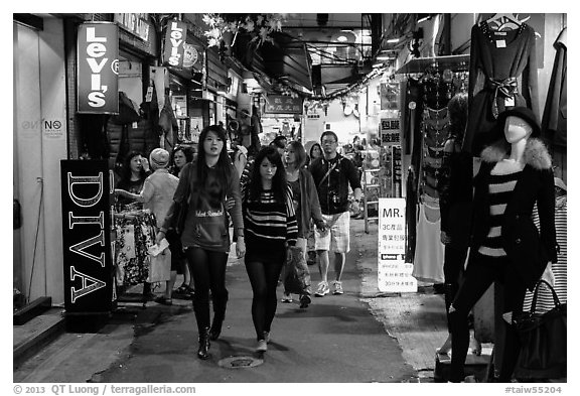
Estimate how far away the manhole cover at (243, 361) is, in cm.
568.8
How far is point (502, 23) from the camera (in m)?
5.410
